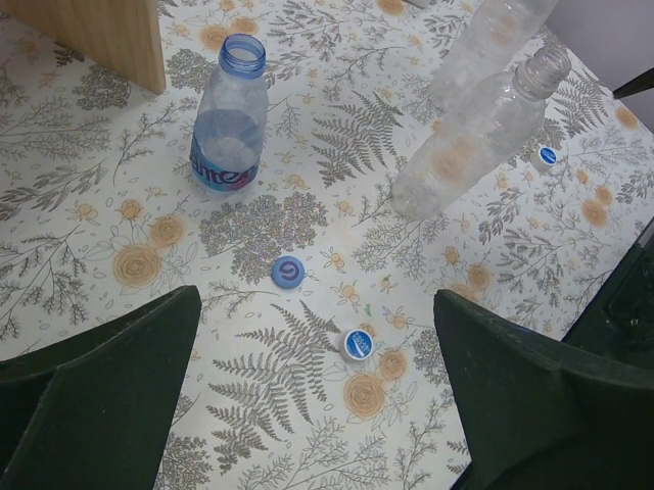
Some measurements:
Looking at the image, the blue label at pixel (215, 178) is positioned relative to the small round blue plastic cap at pixel (287, 270) in this vertical direction: up.
The correct sideways move for the gripper to line up with the labelled bottle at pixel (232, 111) is to the left.
Increasing the gripper's distance from the blue label requires a lateral move to the right.
camera-frame move from the small round blue plastic cap at pixel (287, 270) to the labelled bottle at pixel (232, 111): 3.4 centimetres to the left, 12.1 centimetres up and 8.8 centimetres back
